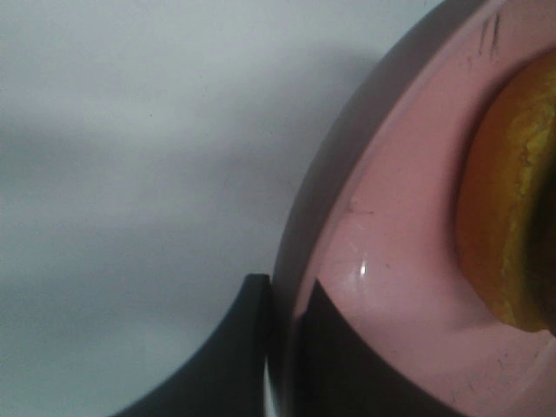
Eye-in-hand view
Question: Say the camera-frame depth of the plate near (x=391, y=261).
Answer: about 13.6 cm

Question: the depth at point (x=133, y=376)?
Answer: about 23.6 cm

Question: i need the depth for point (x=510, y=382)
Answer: about 17.2 cm

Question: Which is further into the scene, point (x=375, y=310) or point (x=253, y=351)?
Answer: point (x=375, y=310)

